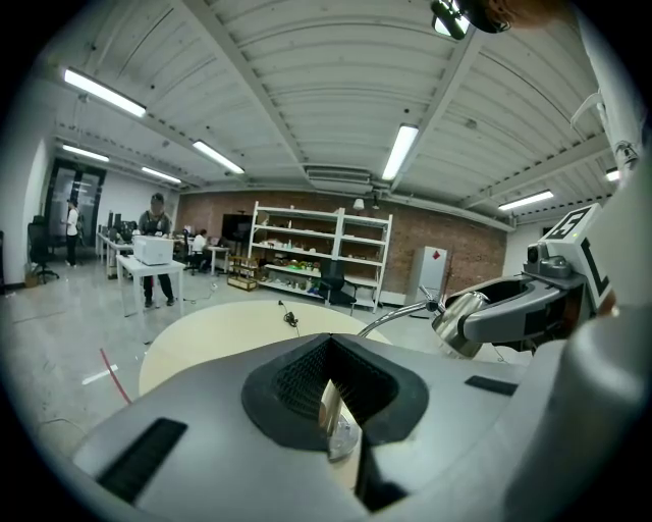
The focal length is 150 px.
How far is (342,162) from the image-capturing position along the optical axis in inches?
105.96

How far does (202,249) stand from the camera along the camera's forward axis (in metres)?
3.299

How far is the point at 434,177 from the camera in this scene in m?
2.452

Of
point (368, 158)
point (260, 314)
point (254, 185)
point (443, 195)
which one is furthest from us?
point (254, 185)

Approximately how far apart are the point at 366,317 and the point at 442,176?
3036 millimetres

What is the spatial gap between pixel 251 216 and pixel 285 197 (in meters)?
0.996

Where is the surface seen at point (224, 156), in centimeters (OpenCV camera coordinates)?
(-176.0, -176.1, 205.0)

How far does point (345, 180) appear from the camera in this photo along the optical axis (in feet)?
9.328

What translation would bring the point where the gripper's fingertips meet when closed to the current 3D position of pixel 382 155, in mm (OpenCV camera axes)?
(911, -1805, 2115)

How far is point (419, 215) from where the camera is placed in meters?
3.281

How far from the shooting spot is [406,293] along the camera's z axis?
3344 mm

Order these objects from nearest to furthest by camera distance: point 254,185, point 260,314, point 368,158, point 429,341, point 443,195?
1. point 260,314
2. point 429,341
3. point 368,158
4. point 443,195
5. point 254,185

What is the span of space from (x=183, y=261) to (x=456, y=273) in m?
7.283

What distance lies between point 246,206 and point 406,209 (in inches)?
164.58

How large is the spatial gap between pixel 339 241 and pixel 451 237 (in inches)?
111.67

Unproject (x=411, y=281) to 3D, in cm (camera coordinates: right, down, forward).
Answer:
(188.4, 50.8, 322.5)

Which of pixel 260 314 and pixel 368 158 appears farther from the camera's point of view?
pixel 368 158

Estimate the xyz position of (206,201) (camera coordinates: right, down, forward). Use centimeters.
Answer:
(-390.5, -187.2, 403.2)

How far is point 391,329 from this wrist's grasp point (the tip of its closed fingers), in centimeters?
264.7

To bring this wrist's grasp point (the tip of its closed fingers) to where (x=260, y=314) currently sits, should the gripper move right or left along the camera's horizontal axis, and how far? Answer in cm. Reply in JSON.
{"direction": "left", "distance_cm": 36.4}

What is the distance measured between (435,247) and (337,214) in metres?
2.479

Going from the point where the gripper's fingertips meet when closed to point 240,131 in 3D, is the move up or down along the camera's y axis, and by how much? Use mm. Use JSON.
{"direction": "up", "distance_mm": 2112}

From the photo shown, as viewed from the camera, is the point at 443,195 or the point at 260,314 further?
the point at 443,195

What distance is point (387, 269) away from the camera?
3.447 meters

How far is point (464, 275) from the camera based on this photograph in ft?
10.370

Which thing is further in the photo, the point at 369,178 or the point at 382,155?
the point at 369,178

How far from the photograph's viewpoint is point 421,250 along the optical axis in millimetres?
2959
